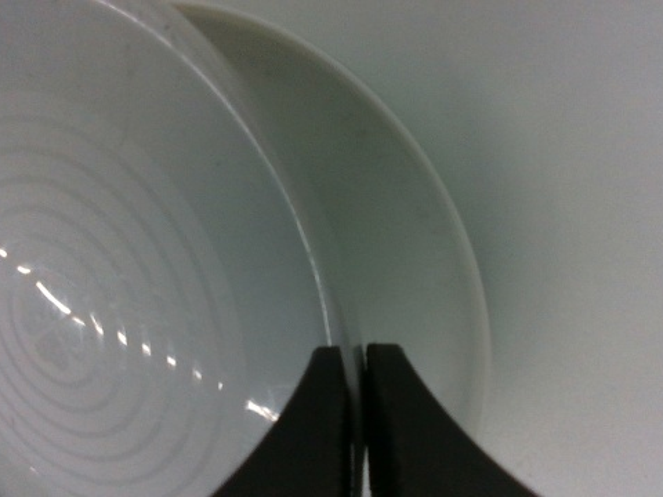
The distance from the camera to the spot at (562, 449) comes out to 17.9 centimeters.
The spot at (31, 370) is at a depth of 20.5 centimeters.
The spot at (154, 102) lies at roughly 17.2 centimeters from the camera.
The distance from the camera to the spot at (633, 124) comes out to 15.8 centimeters.
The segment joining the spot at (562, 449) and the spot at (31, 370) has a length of 16.7 centimeters.
